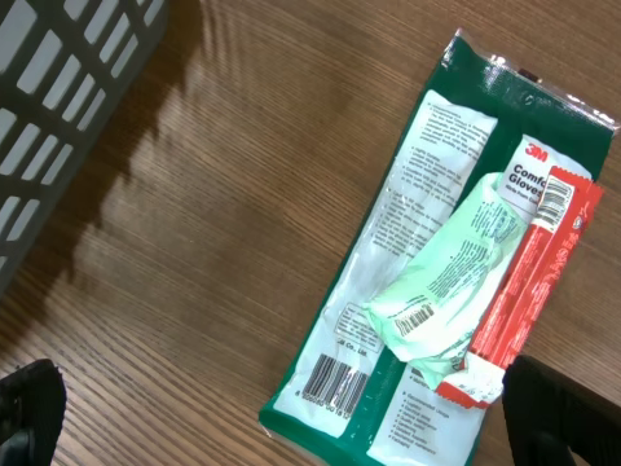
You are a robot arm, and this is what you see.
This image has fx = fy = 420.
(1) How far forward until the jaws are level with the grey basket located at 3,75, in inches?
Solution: The grey basket located at 3,75: 4.3 inches.
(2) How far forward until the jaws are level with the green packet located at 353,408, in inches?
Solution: The green packet located at 353,408: 4.8 inches.
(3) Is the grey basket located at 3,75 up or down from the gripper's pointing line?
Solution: Go up.
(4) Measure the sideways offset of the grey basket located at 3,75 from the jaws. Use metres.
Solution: Estimate: 0.114 metres left.
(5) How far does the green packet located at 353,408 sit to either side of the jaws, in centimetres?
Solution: Just about 4.4 centimetres right.
